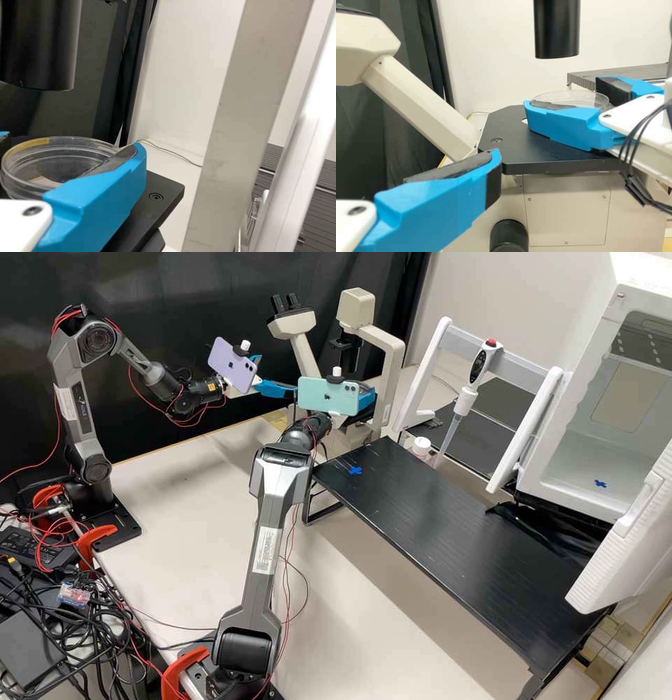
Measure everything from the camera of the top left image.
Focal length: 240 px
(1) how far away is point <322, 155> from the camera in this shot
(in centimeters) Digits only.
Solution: 14.3
